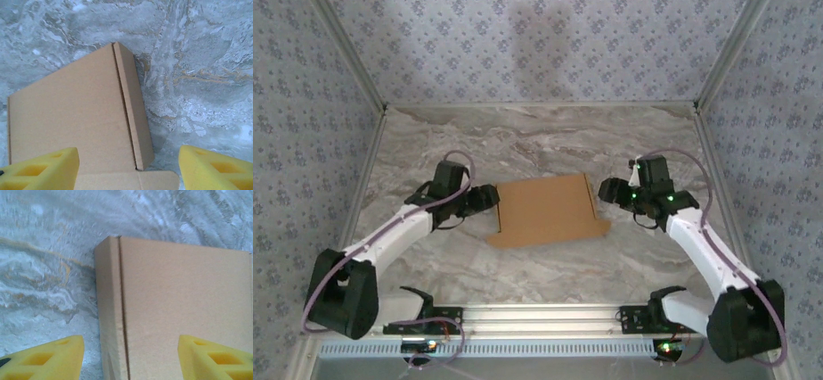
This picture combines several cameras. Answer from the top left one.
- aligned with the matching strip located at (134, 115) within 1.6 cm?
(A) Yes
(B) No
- B
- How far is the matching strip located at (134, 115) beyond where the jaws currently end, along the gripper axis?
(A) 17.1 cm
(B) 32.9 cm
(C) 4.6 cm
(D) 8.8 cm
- D
